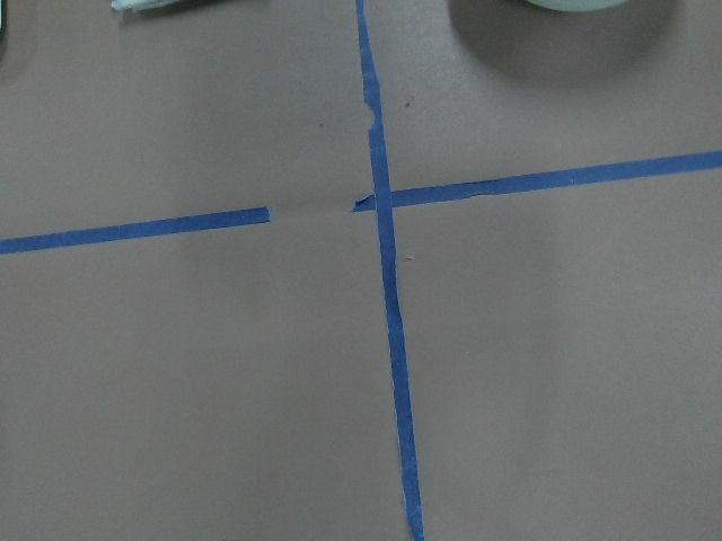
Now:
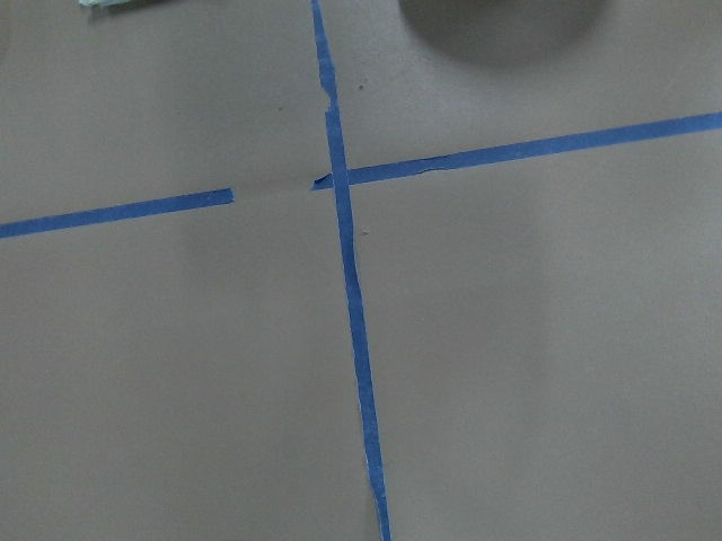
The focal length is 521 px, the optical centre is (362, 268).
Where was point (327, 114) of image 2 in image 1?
[371, 132]
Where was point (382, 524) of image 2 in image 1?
out of view
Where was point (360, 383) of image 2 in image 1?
[399, 417]
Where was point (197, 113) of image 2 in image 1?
[233, 126]
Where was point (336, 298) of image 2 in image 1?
[376, 326]
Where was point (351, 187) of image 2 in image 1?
[394, 210]
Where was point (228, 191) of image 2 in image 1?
[264, 209]
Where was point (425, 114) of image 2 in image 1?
[475, 135]
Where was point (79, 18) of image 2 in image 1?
[110, 23]
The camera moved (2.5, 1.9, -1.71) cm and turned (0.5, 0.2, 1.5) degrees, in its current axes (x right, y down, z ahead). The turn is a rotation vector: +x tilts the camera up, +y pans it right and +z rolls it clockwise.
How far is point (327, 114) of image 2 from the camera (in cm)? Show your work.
Match in image 1: (371, 132)
Lens distortion: small
Corrected for the turn = (371, 132) rotated by (-0.5, -0.2, -1.5) degrees = (366, 137)
Parallax in x = 366 − 327 = 39 px
Pixels from centre = 366 − 362 = 4 px
Depth = (focal length × move right − pixels from centre × move ahead) ÷ parallax = (521 × 2.5 − 4 × (-1.71)) ÷ 39 = (1302.5 − (-6.84)) ÷ 39 = 1309.34 ÷ 39 = 33.6 cm
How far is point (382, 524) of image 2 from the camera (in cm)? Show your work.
Match in image 1: out of view, so can't triangulate
Depth by eye ≈ 32.7 cm
